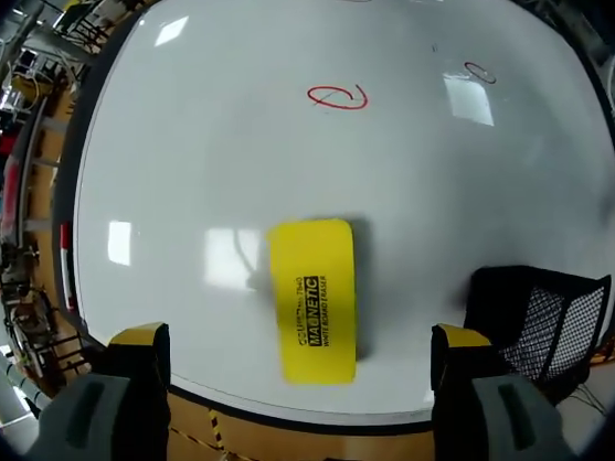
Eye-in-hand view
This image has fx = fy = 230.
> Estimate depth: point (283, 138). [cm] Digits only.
16.3
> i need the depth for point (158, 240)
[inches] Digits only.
7.0
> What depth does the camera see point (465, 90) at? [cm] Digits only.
14.1
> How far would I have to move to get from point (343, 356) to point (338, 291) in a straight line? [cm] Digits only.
4.4
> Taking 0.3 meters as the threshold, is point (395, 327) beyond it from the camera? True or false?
False.
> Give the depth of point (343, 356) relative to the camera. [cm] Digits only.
12.9
